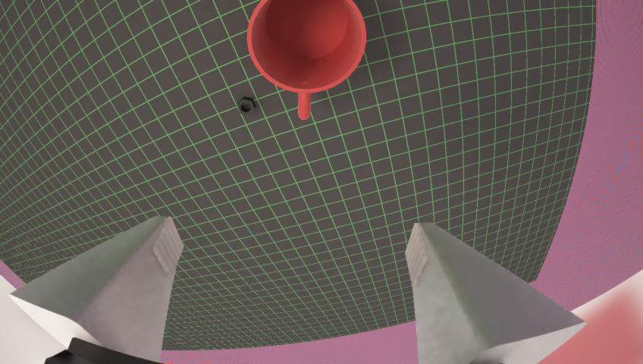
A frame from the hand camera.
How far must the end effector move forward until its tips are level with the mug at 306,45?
About 8.7 in
